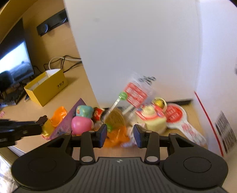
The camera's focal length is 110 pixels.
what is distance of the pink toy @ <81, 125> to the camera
0.189 m
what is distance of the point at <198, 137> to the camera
0.142 m
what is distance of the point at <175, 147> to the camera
0.064 m
